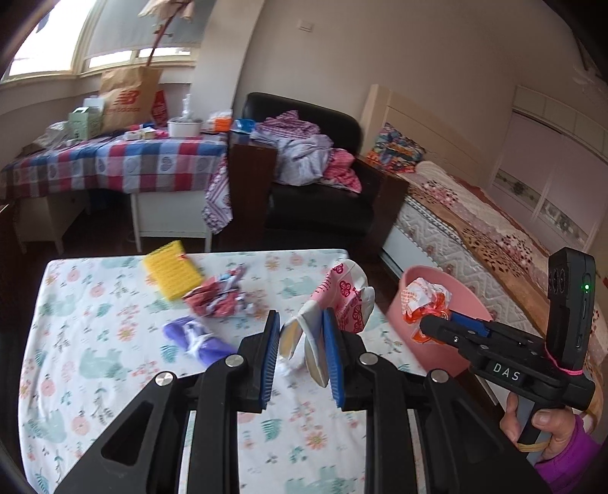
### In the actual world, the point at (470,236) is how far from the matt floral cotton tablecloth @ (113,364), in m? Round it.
It comes to 1.22 m.

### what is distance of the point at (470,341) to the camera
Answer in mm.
About 135 mm from the camera.

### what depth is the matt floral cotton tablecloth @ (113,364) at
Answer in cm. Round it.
The depth is 17 cm.

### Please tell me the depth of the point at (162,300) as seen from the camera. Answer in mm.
254 mm or so.

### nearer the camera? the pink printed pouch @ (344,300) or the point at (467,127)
The pink printed pouch @ (344,300), I think.

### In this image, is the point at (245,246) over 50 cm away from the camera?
Yes

